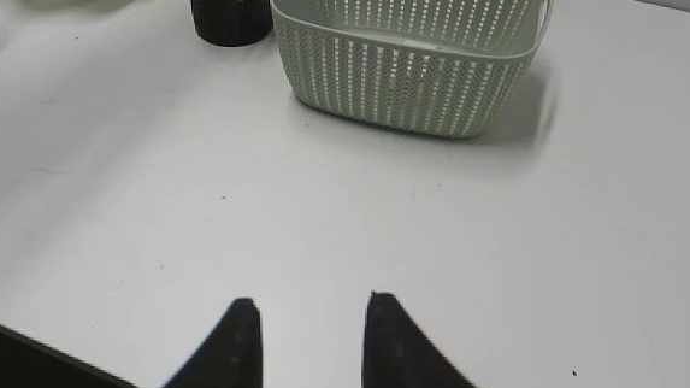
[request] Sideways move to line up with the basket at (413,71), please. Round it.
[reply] 8 cm right
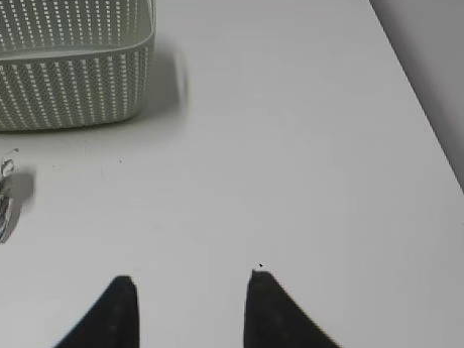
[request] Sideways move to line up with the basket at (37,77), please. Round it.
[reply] 12 cm left
